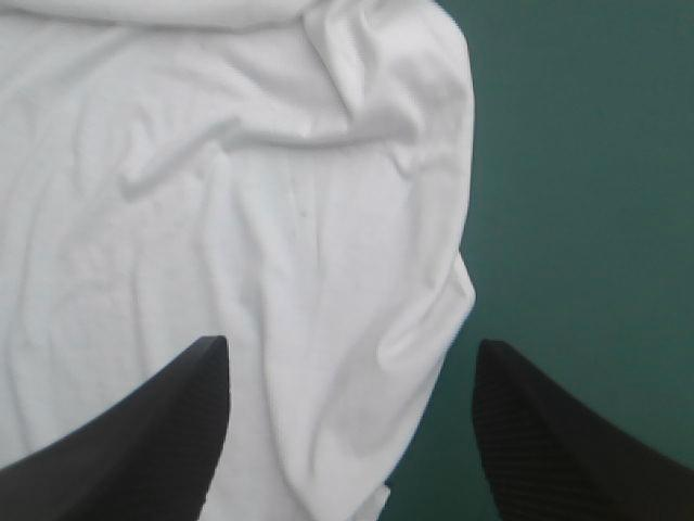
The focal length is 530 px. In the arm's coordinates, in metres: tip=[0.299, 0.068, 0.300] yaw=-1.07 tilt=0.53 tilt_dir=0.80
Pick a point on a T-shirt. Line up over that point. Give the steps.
T-shirt: pixel (217, 217)
Spot straight below the gripper: (403, 336)
Offset right in the image ≈ -0.127 m
Offset up in the image ≈ 0.076 m
Image right, in the arm's axes = (cos(yaw), sin(yaw)) = (cos(-1.07), sin(-1.07)) = (0.480, -0.877)
Image up, in the arm's axes = (-sin(yaw), cos(yaw)) = (0.877, 0.480)
Move = offset right × image right + offset up × image up = -0.127 × (0.480, -0.877) + 0.076 × (0.877, 0.480) = (0.006, 0.148) m
Goal = tip + move = (0.299, 0.068) + (0.006, 0.148) = (0.305, 0.216) m
Length of the move = √(0.006² + 0.148²) = 0.148 m
Lined up already (within 0.02 m)? 0.148 ≥ 0.02, so no
